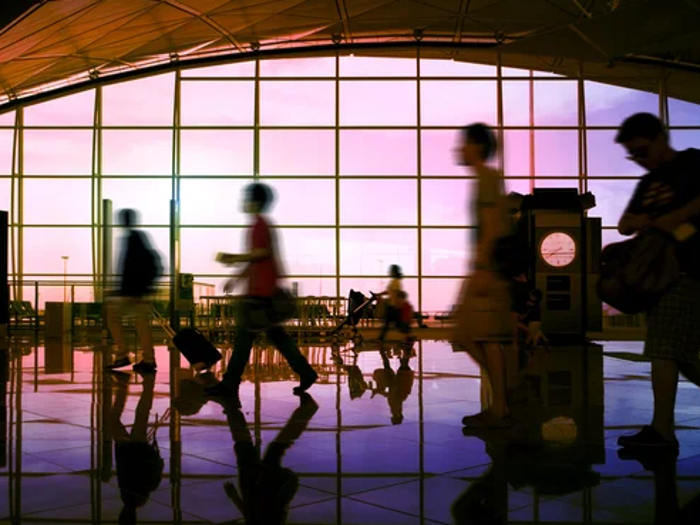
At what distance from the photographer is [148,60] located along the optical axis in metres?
25.1

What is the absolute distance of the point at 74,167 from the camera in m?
24.8

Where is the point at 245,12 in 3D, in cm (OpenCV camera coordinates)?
(-295, -706, 2156)

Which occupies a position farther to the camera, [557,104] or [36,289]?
[557,104]

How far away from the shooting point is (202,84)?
24.8 metres

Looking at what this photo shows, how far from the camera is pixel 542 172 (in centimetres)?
2374

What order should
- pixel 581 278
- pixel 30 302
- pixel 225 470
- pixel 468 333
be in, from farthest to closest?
pixel 30 302 > pixel 581 278 > pixel 468 333 > pixel 225 470

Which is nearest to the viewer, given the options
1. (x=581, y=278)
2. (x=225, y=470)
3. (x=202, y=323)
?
(x=225, y=470)

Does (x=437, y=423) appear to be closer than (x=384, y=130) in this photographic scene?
Yes

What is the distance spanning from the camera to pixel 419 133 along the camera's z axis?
23764mm

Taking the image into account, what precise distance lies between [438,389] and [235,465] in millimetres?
3495

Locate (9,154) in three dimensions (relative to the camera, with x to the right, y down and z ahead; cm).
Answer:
(-1120, -356, 2536)

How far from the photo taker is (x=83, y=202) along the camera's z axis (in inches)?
972

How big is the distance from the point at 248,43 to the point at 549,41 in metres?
12.5

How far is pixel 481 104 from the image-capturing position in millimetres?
24396

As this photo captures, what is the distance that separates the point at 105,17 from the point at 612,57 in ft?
42.7

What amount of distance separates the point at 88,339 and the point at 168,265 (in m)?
6.71

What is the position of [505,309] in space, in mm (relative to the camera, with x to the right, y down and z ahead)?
(870, 262, 4239)

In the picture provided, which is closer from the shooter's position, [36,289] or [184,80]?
[36,289]

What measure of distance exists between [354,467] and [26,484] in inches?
50.0

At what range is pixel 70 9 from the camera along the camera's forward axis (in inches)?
722

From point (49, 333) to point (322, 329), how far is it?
5955mm

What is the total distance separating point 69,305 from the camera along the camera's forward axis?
1786 cm
